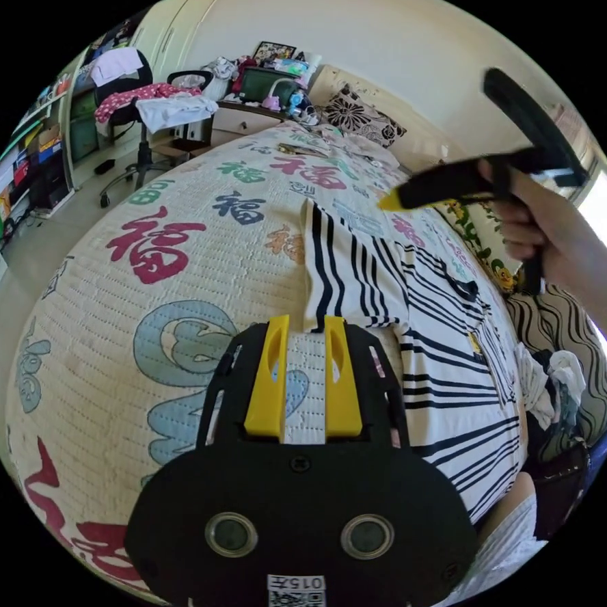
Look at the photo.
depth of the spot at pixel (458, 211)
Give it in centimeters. Close to 107.9 centimeters.
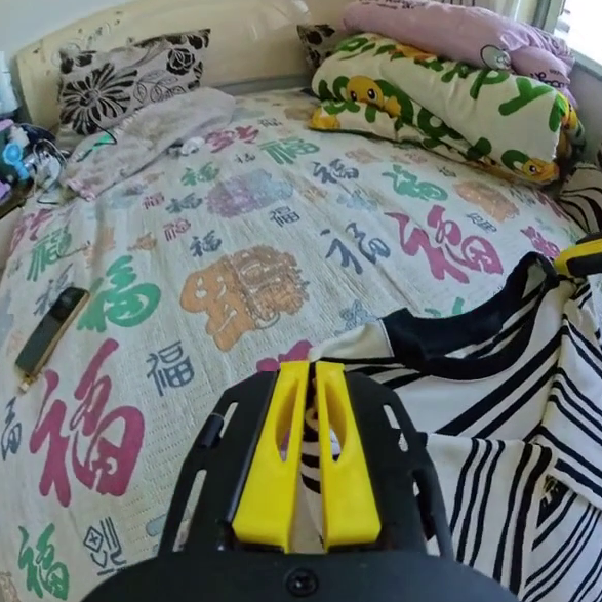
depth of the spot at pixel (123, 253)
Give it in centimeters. Close to 59.5 centimeters.
